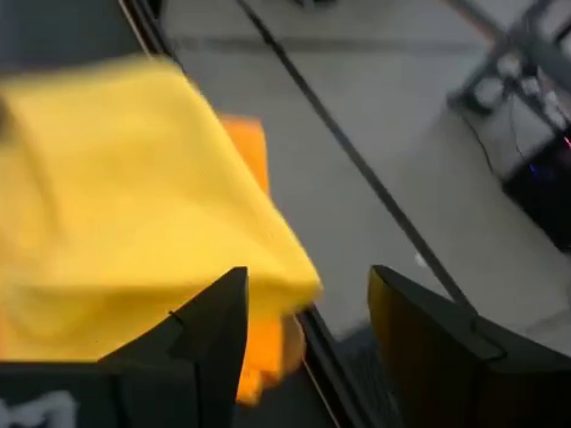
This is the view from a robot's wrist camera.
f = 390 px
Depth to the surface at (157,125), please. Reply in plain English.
From where the picture was taken, the surface at (157,125) is about 247 mm away.
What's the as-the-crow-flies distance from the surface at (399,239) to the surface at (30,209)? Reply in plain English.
The vector from the surface at (399,239) to the surface at (30,209) has a length of 1647 mm.
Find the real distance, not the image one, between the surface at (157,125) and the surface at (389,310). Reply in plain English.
The distance from the surface at (157,125) to the surface at (389,310) is 206 mm.
